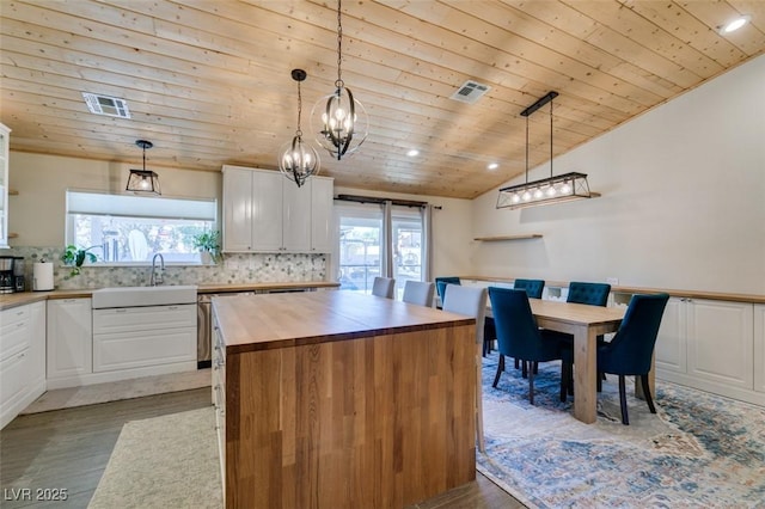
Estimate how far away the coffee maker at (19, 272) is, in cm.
345.9
